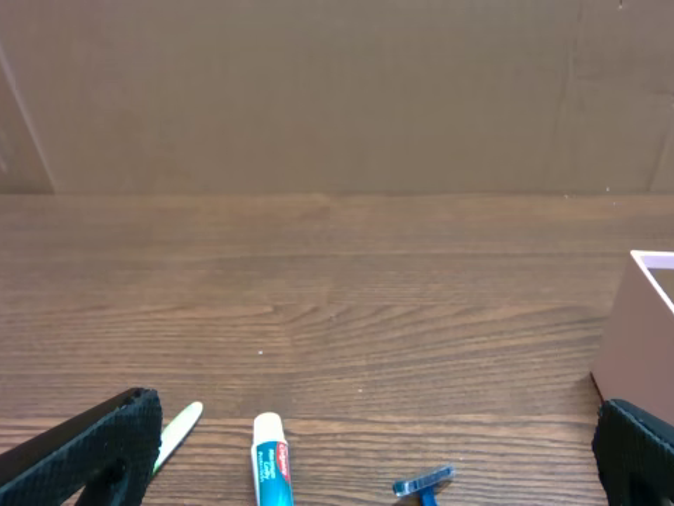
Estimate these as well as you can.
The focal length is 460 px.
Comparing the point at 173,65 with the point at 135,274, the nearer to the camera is the point at 135,274.
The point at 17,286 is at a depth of 17.9 inches.
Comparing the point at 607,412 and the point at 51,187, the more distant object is the point at 51,187.
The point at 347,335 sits 14.5 inches from the camera.
